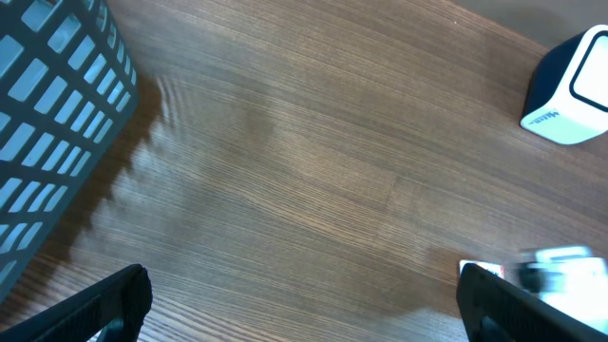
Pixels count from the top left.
Input: can u tell if the white barcode scanner @ <566, 101> is left or right of gripper
Output: Right
Input: Forward distance along the gripper's pointing direction, fingertips to the white barcode scanner @ <566, 101> (millimetres)?
Output: 301 millimetres
